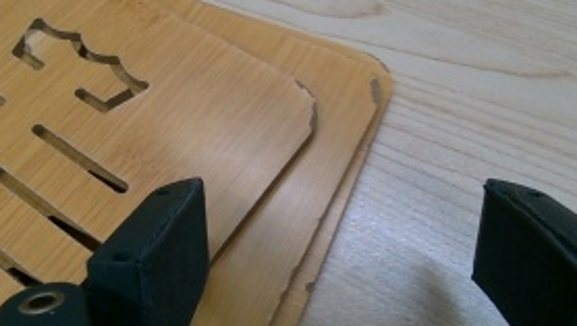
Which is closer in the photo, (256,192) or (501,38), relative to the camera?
(256,192)

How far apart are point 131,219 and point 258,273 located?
0.043 m

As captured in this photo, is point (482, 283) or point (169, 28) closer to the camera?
point (482, 283)

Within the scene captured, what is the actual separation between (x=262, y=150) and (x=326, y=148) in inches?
0.71

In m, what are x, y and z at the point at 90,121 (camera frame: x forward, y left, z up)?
(0.133, 0.057, 0.012)

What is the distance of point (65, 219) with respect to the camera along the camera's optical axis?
0.119 metres

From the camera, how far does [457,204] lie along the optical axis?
0.408 feet

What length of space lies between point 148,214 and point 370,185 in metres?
0.068

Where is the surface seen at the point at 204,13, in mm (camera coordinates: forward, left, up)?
(153, 27, 49)

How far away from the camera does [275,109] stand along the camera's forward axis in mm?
134

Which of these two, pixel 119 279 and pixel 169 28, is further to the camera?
pixel 169 28

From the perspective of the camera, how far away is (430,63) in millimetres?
149

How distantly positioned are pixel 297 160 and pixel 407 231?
0.036 meters

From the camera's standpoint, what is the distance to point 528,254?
76 mm

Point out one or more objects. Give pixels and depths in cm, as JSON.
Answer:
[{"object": "smaller slotted plate", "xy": [77, 121], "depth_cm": 13.3}, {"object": "larger base plate", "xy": [324, 196], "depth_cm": 12.2}]

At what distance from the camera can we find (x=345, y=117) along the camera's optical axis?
0.435ft

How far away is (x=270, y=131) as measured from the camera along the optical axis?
0.130 meters

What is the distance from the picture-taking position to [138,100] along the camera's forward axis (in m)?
0.136
